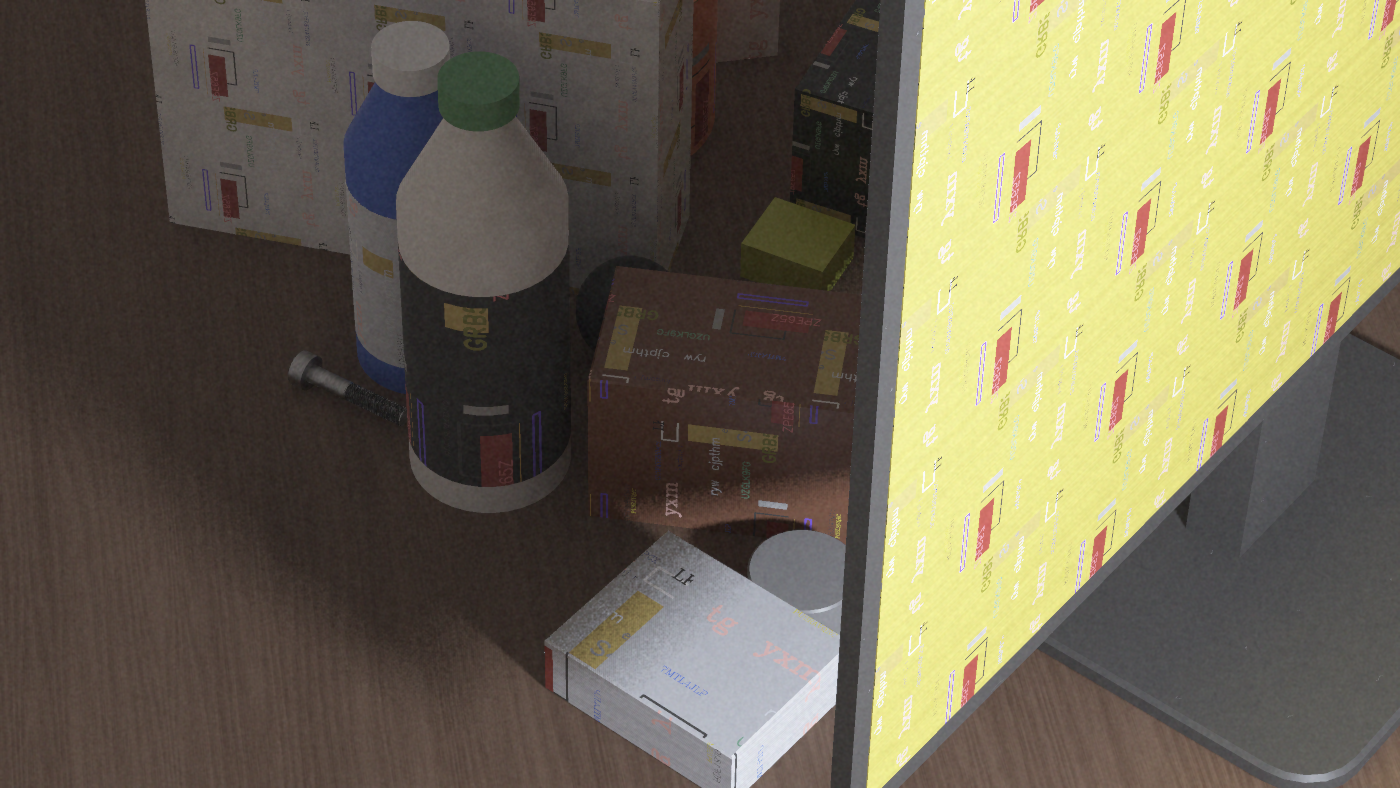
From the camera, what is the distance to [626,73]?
151.1cm

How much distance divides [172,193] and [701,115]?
9.03 inches

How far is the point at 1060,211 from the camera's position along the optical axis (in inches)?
45.73

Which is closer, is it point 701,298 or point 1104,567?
point 1104,567

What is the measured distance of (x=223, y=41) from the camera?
1550 millimetres

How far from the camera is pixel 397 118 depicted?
1472mm

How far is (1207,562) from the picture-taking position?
1.489 meters

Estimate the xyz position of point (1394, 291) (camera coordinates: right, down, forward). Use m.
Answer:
(0.294, -0.043, 1.614)

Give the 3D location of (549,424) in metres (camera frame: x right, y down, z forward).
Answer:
(-0.059, 0.012, 1.496)

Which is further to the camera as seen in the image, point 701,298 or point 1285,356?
point 701,298

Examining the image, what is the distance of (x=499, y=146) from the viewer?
140.6 centimetres

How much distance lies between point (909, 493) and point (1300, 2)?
0.217m

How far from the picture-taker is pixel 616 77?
1.514 meters

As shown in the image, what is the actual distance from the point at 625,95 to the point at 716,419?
0.473 feet

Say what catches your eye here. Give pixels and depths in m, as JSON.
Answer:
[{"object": "box", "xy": [723, 405], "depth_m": 1.459}, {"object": "block", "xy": [797, 247], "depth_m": 1.600}]

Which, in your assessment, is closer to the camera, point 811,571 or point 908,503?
point 908,503

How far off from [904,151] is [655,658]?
0.412 metres

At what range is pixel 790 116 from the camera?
1688mm
